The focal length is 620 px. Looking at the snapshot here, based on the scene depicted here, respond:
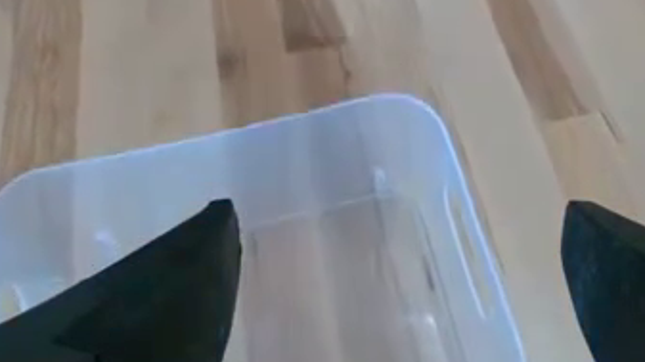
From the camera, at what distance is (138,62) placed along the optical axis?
0.40 meters

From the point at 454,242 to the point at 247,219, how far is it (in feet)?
0.36

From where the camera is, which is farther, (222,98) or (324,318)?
(222,98)

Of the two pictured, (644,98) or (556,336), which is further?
(644,98)

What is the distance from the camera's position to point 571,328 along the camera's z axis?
29.5cm

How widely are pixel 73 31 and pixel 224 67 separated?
0.370 ft

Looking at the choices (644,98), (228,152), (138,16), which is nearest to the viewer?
(228,152)

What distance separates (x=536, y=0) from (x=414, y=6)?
7.9 cm

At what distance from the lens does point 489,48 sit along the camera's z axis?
1.222 ft

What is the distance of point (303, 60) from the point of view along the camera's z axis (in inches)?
15.04

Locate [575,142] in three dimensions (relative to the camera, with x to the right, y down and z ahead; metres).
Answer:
(0.140, -0.021, 0.338)

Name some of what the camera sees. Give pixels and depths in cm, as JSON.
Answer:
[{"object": "bin", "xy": [263, 253], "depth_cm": 32.8}]

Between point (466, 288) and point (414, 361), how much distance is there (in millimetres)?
44

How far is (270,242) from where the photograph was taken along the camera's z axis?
0.33 metres

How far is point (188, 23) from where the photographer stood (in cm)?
40.6

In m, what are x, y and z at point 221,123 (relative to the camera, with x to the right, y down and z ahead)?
(-0.060, -0.034, 0.368)

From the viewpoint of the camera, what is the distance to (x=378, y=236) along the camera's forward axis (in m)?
0.33

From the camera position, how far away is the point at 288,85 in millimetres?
375
